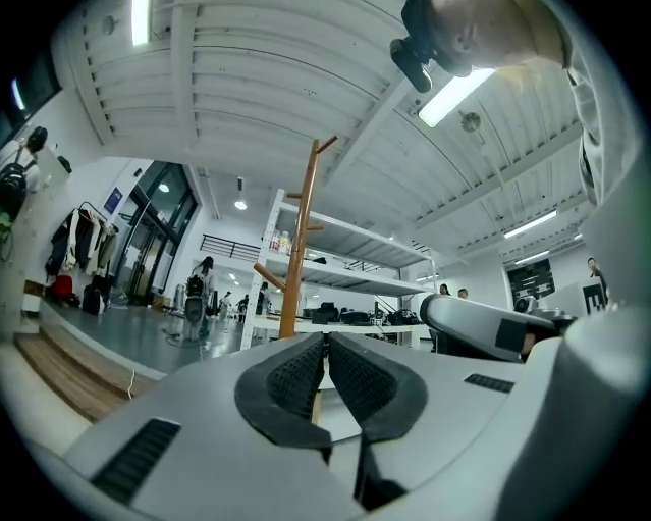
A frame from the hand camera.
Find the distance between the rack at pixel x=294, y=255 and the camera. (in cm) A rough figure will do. Approx. 34 cm.
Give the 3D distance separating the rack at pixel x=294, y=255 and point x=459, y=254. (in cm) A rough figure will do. Approx. 473 cm.
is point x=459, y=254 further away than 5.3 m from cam Nope.
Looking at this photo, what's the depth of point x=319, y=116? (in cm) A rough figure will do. Approx. 120 cm.
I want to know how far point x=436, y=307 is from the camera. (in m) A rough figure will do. Approx. 0.11 m.
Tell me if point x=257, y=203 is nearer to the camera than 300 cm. Nope.
